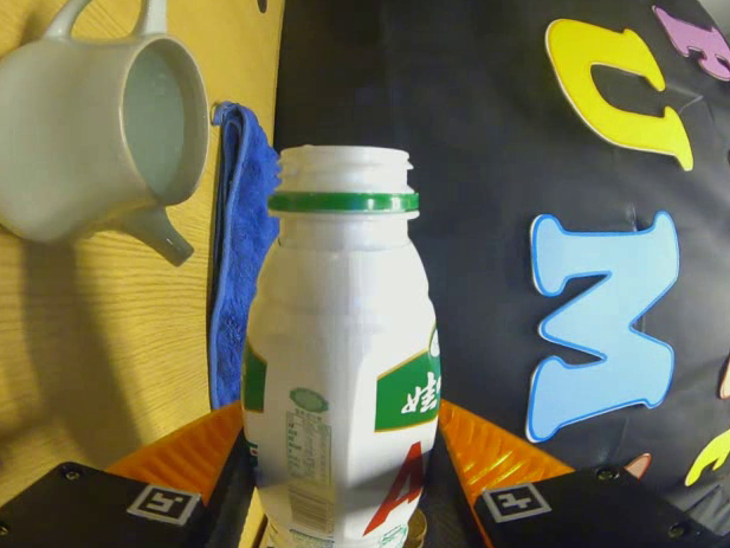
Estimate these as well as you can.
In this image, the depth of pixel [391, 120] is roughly 18 inches.
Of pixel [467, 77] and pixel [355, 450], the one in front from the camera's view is pixel [355, 450].
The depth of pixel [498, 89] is 17 inches.
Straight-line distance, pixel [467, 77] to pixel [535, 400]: 20 inches.
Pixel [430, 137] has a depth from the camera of 18 inches.
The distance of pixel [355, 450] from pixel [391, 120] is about 18 inches.
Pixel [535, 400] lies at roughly 18 inches from the camera.
